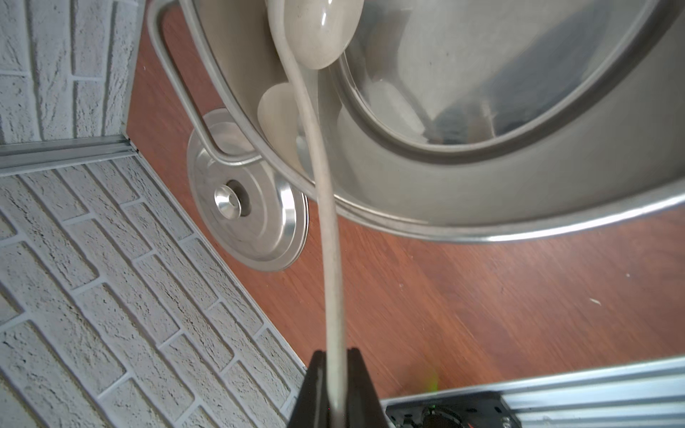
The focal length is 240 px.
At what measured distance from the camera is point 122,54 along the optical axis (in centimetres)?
41.5

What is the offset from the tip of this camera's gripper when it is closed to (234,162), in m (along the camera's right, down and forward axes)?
(-0.065, -0.084, 0.055)

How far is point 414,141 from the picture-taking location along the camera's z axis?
0.818 feet

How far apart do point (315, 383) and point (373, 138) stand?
0.756 ft

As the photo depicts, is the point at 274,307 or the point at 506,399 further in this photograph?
the point at 274,307

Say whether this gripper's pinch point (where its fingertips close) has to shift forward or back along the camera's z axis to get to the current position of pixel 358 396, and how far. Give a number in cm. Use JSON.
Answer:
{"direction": "back", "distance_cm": 2.7}

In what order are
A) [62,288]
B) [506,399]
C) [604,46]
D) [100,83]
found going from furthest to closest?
[100,83], [62,288], [506,399], [604,46]

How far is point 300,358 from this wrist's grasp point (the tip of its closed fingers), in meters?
0.473

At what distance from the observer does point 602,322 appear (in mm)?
237

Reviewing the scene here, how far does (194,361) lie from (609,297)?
1.967 ft

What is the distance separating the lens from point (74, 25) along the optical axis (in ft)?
1.134

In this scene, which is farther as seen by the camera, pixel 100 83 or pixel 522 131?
pixel 100 83

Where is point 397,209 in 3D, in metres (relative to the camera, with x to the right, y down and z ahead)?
(0.030, -0.005, 0.122)

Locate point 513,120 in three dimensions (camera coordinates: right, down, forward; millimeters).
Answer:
(152, -80, 208)

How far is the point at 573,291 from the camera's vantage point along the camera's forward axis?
239 mm

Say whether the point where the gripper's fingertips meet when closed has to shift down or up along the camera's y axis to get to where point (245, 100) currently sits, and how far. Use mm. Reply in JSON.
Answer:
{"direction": "up", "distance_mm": 117}

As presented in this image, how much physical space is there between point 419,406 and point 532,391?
0.525ft

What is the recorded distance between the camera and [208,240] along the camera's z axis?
495 millimetres

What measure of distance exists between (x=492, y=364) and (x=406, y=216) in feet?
1.011

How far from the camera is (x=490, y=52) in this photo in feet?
0.657

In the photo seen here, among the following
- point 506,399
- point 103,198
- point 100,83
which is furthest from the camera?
point 103,198

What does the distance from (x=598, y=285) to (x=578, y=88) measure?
17.1 cm

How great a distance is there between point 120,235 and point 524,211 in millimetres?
625

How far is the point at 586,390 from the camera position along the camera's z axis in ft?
0.873

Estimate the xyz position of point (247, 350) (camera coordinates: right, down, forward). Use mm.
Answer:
(-196, 265, 524)

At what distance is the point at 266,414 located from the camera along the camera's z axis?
48.8cm
